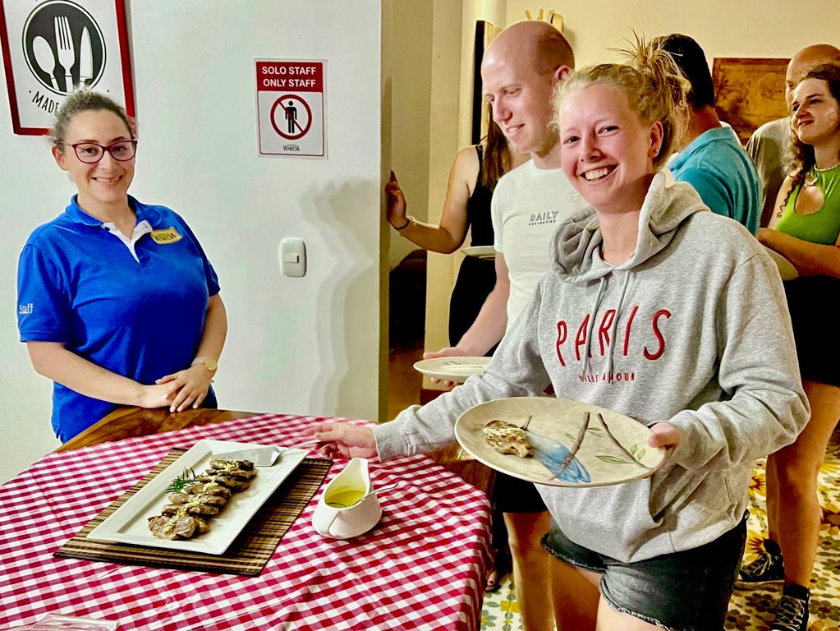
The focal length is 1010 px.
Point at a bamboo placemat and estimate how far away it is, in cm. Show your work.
Pixel: (239, 550)
Opposite edges: (55, 555), (314, 494)
Span in the image = √((314 − 55)² + (555 − 494)²) = 266 px
Actual span ≈ 37.9 cm
Depth = focal length × actual span / span in the image = 1010 × 37.9 / 266 = 143.9 cm
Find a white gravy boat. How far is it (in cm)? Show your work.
Pixel: (348, 504)
Opposite edges: (332, 536), (366, 459)
Span in the image = √((366 − 332)² + (536 − 459)²) = 84 px
Actual span ≈ 12.4 cm
Depth = focal length × actual span / span in the image = 1010 × 12.4 / 84 = 149.1 cm
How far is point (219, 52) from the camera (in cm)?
229.6
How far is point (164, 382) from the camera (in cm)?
194.1
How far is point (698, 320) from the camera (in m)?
1.446
